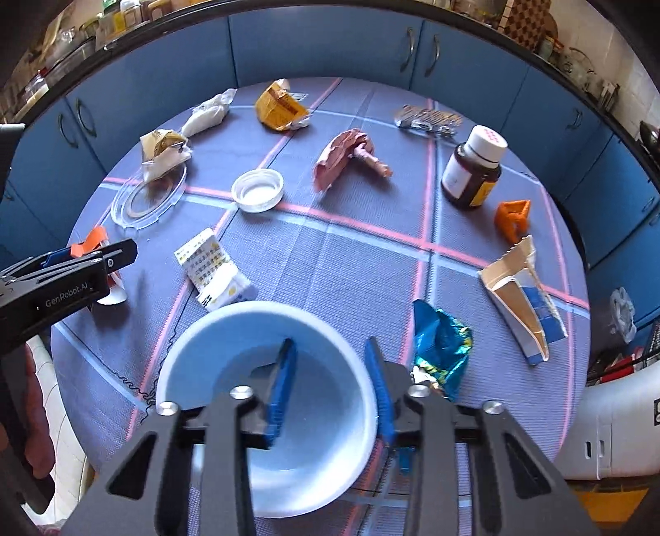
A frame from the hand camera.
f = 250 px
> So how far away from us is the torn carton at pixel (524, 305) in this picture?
Approximately 130 millimeters.
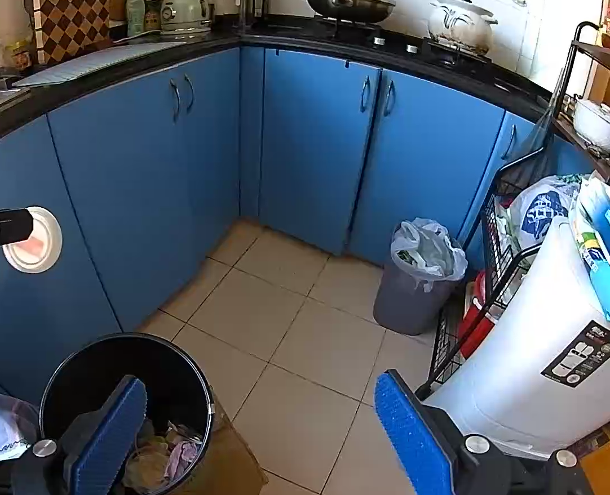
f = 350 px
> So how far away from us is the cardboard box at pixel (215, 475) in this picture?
Approximately 466 millimeters.
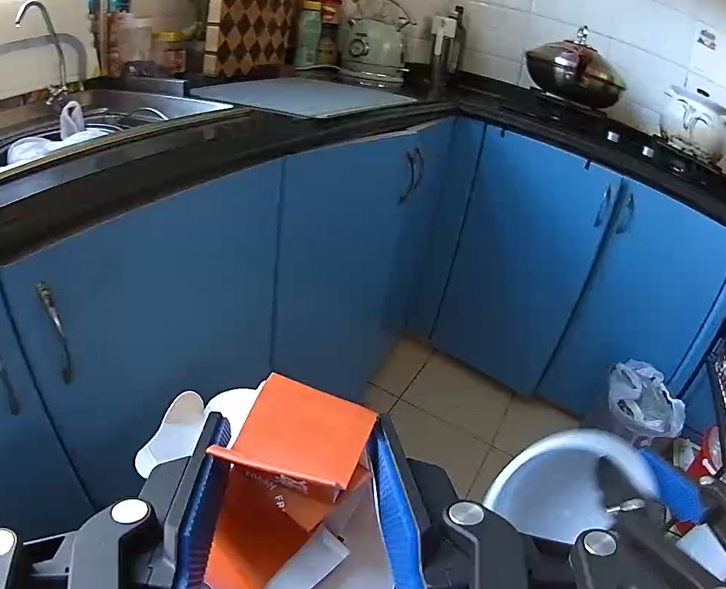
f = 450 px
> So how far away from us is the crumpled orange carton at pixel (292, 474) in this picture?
Approximately 93 millimeters.
